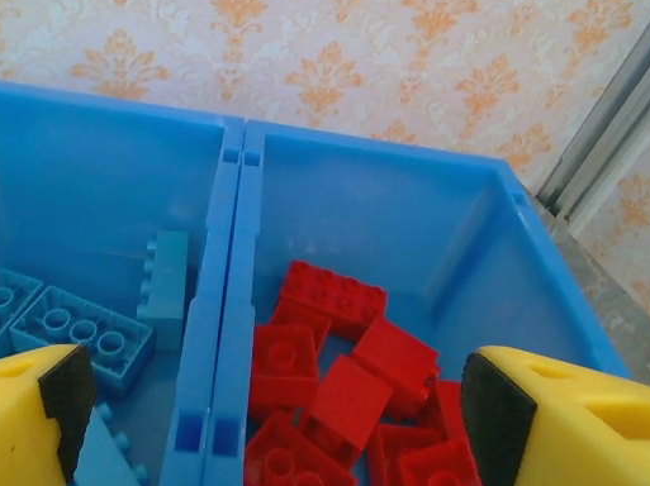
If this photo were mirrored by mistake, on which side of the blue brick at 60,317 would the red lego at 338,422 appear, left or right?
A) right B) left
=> B)
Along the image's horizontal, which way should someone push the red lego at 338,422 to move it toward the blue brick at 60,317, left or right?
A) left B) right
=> A)
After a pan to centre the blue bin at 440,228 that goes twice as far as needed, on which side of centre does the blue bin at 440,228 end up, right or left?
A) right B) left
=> B)
